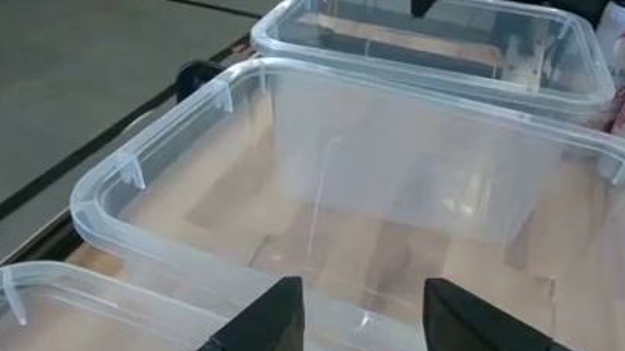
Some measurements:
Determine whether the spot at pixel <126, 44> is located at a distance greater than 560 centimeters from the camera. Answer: Nope
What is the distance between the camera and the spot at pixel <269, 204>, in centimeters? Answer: 44.0 centimeters
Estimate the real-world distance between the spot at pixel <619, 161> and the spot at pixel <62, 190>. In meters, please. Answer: 1.898 meters
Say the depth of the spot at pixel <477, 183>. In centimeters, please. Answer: 37.1 centimeters
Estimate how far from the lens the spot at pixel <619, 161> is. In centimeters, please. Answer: 26.9 centimeters
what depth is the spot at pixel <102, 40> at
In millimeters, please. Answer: 2870 millimeters
